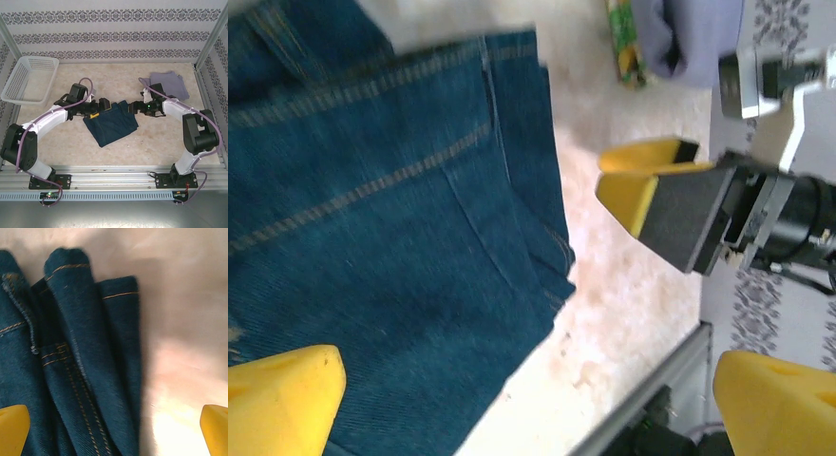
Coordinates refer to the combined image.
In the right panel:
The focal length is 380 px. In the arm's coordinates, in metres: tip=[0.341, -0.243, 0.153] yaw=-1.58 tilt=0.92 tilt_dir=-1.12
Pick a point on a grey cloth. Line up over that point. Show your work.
Grey cloth: pixel (693, 38)
Going straight down, the gripper lands at: (351, 296)
Error right in the image ~ 0.267 m
Error up in the image ~ 0.174 m
Image right, in the arm's axes = (cos(yaw), sin(yaw)) = (cos(-1.58), sin(-1.58)) = (-0.009, -1.000)
Image up, in the arm's axes = (-sin(yaw), cos(yaw)) = (1.000, -0.009)
Move = error right * image right + error up * image up = 0.267 * (-0.009, -1.000) + 0.174 * (1.000, -0.009) = (0.172, -0.269) m
Goal = tip + move = (0.341, -0.243) + (0.172, -0.269) = (0.513, -0.512) m
Length of the move = sqrt(0.172**2 + (-0.269)**2) = 0.319 m
Lined up to begin with (within 0.02 m)? 0.319 >= 0.02, so no
